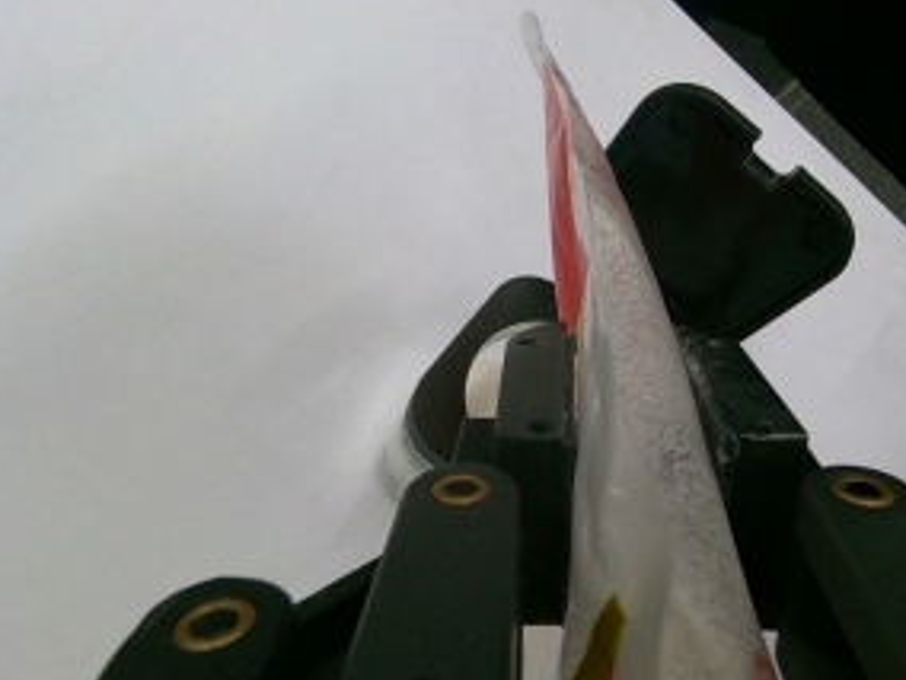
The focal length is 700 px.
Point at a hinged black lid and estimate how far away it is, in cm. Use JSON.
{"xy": [735, 215], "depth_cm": 19.5}
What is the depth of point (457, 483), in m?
0.079
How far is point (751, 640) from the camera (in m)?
0.069
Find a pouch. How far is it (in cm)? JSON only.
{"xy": [639, 423], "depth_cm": 8.6}
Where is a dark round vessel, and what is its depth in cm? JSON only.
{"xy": [454, 391], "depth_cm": 21.1}
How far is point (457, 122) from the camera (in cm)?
34.3
